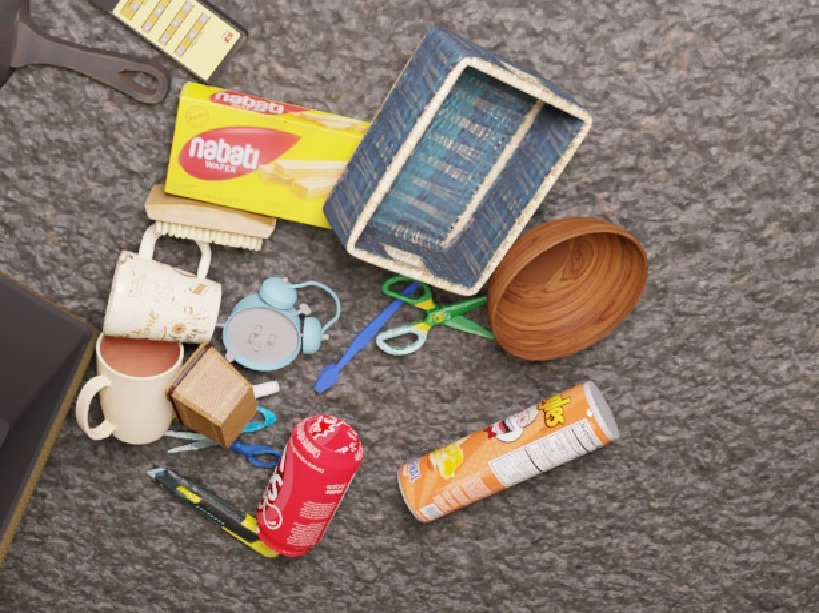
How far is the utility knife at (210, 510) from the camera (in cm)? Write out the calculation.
Edges: (150, 470), (280, 553)
True span parallel to the image plane ≈ 16.5 cm
Span in pixels = √((280 − 150)² + (553 − 470)²) = 154 px
Focal length ≈ 1220 px
Distance from the camera = focal length × true span / span in pixels = 1220 × 16.5 / 154 = 130.7 cm
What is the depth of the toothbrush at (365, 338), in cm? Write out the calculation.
Edges: (417, 281), (316, 393)
True span parallel to the image plane ≈ 14.4 cm
Span in pixels = √((417 − 316)² + (393 − 281)²) = 151 px
Distance from the camera = focal length × true span / span in pixels = 1220 × 14.4 / 151 = 116.3 cm
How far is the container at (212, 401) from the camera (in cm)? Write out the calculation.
Edges: (180, 370), (245, 426)
True span parallel to the image plane ≈ 8.1 cm
Span in pixels = √((245 − 180)² + (426 − 370)²) = 86 px
Distance from the camera = focal length × true span / span in pixels = 1220 × 8.1 / 86 = 114.9 cm
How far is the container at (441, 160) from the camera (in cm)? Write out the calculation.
Edges: (511, 62), (387, 270)
True span parallel to the image plane ≈ 20.0 cm
Span in pixels = √((511 − 387)² + (270 − 62)²) = 242 px
Distance from the camera = focal length × true span / span in pixels = 1220 × 20.0 / 242 = 100.8 cm
